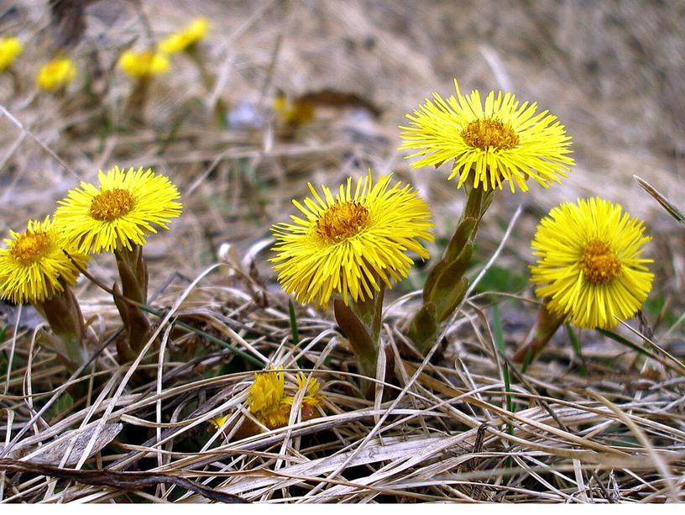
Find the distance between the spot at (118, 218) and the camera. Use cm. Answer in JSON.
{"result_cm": 14.8}
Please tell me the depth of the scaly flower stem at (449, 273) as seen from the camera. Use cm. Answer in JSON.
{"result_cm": 15.2}
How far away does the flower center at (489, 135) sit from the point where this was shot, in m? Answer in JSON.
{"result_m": 0.143}
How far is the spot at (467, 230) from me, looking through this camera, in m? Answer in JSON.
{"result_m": 0.148}
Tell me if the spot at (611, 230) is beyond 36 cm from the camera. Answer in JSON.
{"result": false}
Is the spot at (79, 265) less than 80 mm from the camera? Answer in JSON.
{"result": false}
